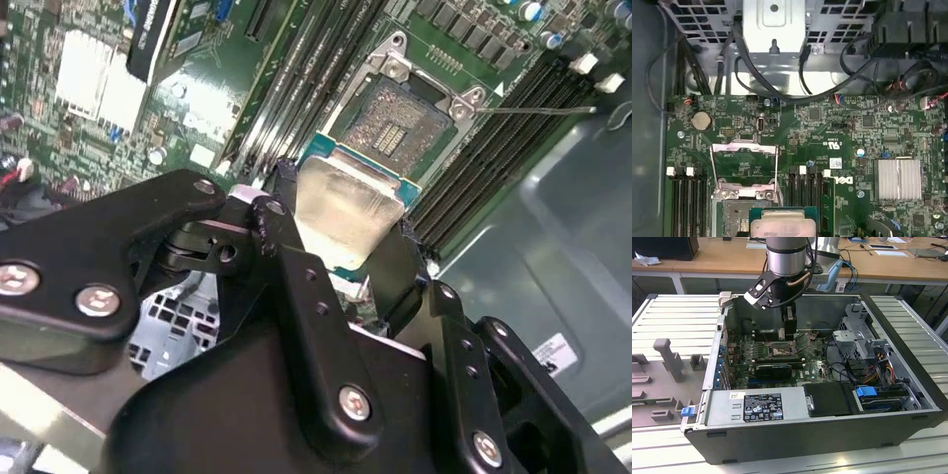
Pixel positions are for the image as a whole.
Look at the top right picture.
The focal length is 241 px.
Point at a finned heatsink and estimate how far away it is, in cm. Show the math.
Location: (898, 179)
Edge pixels: (874, 180), (921, 179)
Size in the image = sqrt((921 - 874)**2 + (180 - 179)**2) = 47 px
True size ~ 4.7 cm
Depth = focal length * true size / size in the image = 241 * 4.7 / 47 = 24.1 cm
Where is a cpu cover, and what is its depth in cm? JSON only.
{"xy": [743, 147], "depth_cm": 21.4}
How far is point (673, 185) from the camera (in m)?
0.255
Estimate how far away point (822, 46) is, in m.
0.279
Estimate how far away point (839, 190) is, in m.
0.256
